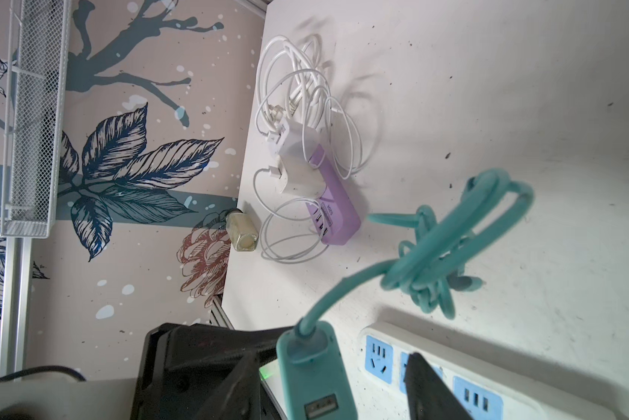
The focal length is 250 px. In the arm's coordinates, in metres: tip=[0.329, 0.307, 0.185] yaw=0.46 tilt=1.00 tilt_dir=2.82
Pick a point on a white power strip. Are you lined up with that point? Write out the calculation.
White power strip: pixel (528, 416)
Spot straight below the gripper: (343, 362)
Gap right in the picture ≈ 0.026 m
Gap up in the picture ≈ -0.054 m
Picture right, in the arm's axes = (cos(yaw), sin(yaw)) = (cos(0.46), sin(0.46)) = (0.896, 0.444)
Picture up, in the arm's axes = (-sin(yaw), cos(yaw)) = (-0.444, 0.896)
Move = gap right × picture right + gap up × picture up = 0.026 × (0.896, 0.444) + (-0.054) × (-0.444, 0.896) = (0.047, -0.037) m
New position = tip + move = (0.329, 0.307) + (0.047, -0.037) = (0.376, 0.270) m
Length of the move = √(0.047² + (-0.037)²) = 0.060 m
Lined up (within 0.02 m)? 0.060 ≥ 0.02, so no
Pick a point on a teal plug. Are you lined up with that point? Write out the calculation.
Teal plug: pixel (315, 384)
Spot straight below the gripper: (343, 362)
Gap right in the picture ≈ -0.007 m
Gap up in the picture ≈ -0.008 m
Picture right, in the arm's axes = (cos(yaw), sin(yaw)) = (cos(0.46), sin(0.46)) = (0.896, 0.444)
Picture up, in the arm's axes = (-sin(yaw), cos(yaw)) = (-0.444, 0.896)
Move = gap right × picture right + gap up × picture up = -0.007 × (0.896, 0.444) + (-0.008) × (-0.444, 0.896) = (-0.003, -0.010) m
New position = tip + move = (0.329, 0.307) + (-0.003, -0.010) = (0.326, 0.297) m
Length of the move = √((-0.003)² + (-0.010)²) = 0.010 m
Lined up (within 0.02 m)? 0.010 < 0.02, so yes
